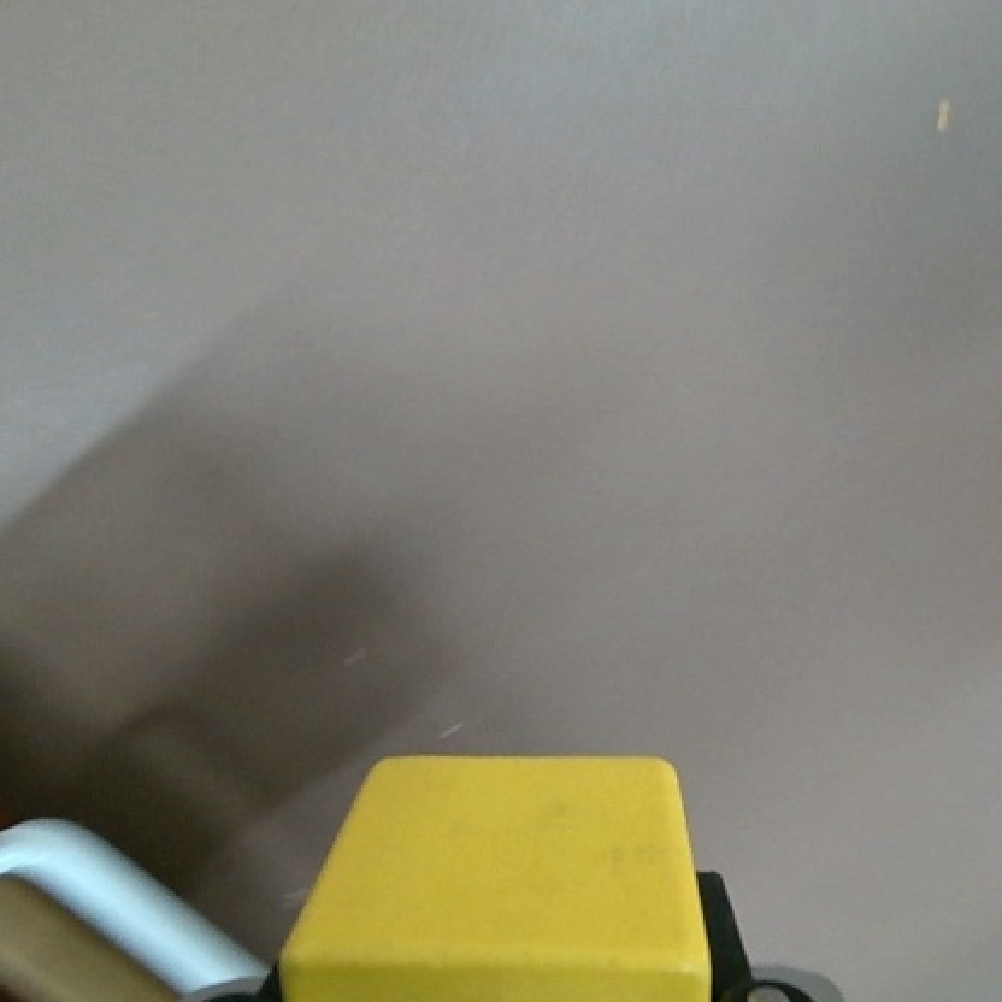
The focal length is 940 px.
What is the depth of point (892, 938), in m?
0.494
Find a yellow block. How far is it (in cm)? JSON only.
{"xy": [494, 969], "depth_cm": 10.3}
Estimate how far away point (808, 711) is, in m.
0.432
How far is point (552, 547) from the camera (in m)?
0.391
